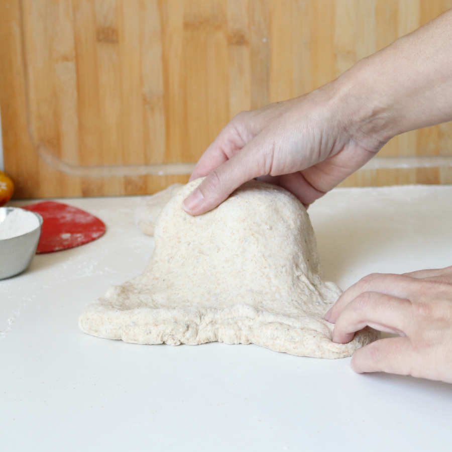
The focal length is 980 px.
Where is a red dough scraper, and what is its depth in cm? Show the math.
Location: (65, 226)
Edges: (22, 207), (104, 232)
Apparent size = √((104 - 22)² + (232 - 207)²) = 86 px
Actual size ≈ 8.3 cm
Distance from the camera = focal length · actual size / apparent size = 980 · 8.3 / 86 = 94.6 cm
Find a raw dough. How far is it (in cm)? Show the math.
Location: (228, 279)
Edges: (85, 310), (332, 284)
Apparent size = √((332 - 85)² + (310 - 284)²) = 248 px
Actual size ≈ 18.3 cm
Distance from the camera = focal length · actual size / apparent size = 980 · 18.3 / 248 = 72.3 cm
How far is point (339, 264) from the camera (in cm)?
82.5
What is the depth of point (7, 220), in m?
0.862
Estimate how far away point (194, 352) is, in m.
0.675
